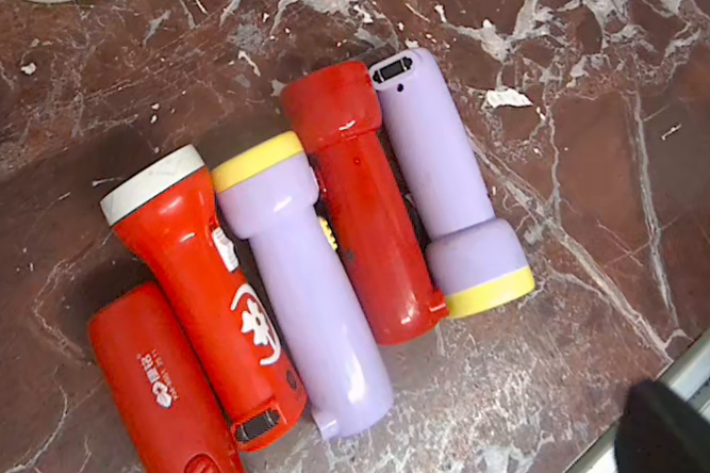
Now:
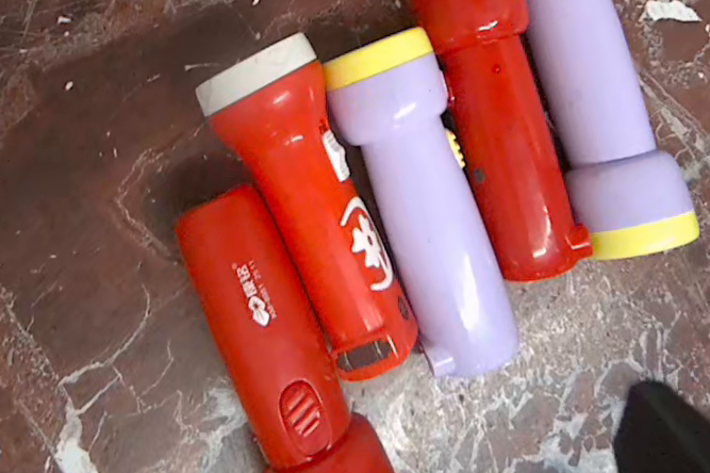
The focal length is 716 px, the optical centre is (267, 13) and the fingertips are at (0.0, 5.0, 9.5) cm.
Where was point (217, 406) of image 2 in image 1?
out of view
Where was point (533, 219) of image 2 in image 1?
[398, 289]
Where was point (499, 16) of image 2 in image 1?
[357, 116]
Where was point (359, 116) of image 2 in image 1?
[244, 212]
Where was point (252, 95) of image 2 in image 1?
[149, 202]
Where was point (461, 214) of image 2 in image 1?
[337, 290]
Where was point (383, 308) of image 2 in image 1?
[272, 380]
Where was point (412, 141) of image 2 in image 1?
[291, 229]
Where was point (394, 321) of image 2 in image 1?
[282, 391]
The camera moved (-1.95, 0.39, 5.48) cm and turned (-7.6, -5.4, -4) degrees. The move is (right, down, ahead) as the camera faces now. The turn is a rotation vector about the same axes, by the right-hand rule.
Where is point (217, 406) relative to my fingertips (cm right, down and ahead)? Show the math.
In image 1: out of view, so can't triangulate
Depth by eye ≈ 27.5 cm
Right of the camera ≈ -1.9 cm
Down from the camera ≈ 14.1 cm
Offset = (right, down, depth) − fingertips = (-1.9, 14.1, 27.5) − (0.0, 5.0, 9.5) = (-1.9, 9.1, 18.0) cm
Between the fingers? no
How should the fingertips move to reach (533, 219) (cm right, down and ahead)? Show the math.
In image 1: (398, 289)
Lens distortion: small
Corrected for the turn = (398, 289) rotated by (7.6, 5.4, 4) degrees = (446, 199)
Shift in x = 446 − 533 = -87 px
Pixels from centre = 446 − 267 = 179 px
Depth = (focal length × move right − pixels from centre × move ahead) ÷ shift = (716 × (-1.95) − 179 × 5.48) ÷ (-87) = (-1396.2 − 980.92) ÷ (-87) = -2377.12 ÷ (-87) = 27.3 cm
Right of the camera ≈ 10.2 cm
Down from the camera ≈ 7.4 cm
Offset = (right, down, depth) − fingertips = (10.2, 7.4, 27.3) − (0.0, 5.0, 9.5) = (10.2, 2.4, 17.8) cm
Between the fingers? no
